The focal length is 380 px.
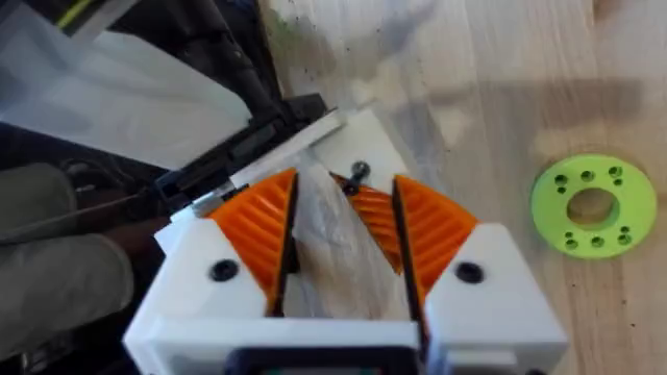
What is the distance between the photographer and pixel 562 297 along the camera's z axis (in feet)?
1.173

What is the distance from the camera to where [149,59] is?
16.0cm

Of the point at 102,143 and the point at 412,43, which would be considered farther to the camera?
the point at 412,43

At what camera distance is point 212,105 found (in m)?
0.187

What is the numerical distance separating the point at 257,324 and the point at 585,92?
13.04 inches

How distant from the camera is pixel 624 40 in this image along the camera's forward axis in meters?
0.300

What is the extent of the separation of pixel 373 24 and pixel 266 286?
1.012 ft

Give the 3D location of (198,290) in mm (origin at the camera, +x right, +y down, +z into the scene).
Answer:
(-43, 33, 117)

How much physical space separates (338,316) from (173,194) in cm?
28.2

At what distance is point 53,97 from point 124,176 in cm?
171.3

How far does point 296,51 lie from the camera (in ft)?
1.294

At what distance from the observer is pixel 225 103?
194 millimetres

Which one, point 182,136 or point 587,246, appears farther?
point 587,246

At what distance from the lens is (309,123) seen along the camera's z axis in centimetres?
20.3

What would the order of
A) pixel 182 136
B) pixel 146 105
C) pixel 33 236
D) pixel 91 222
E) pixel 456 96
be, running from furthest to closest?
pixel 91 222 → pixel 33 236 → pixel 456 96 → pixel 182 136 → pixel 146 105

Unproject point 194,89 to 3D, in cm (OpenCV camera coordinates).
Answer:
(-6.8, -4.4, 18.1)

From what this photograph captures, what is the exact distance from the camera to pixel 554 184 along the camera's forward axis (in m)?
0.322
